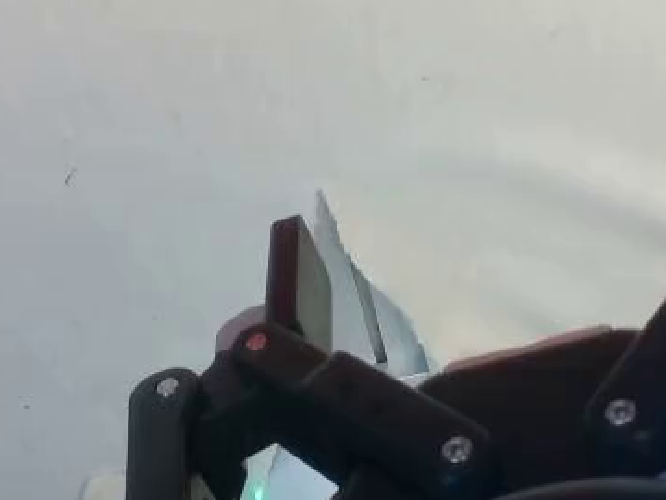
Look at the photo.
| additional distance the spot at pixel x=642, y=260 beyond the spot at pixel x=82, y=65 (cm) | 12.3 |
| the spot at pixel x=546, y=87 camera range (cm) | 69.0 |
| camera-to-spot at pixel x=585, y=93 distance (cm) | 69.5 |
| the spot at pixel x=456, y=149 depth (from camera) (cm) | 71.3 |
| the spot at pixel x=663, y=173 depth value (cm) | 73.7 |
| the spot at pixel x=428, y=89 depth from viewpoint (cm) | 68.6 |
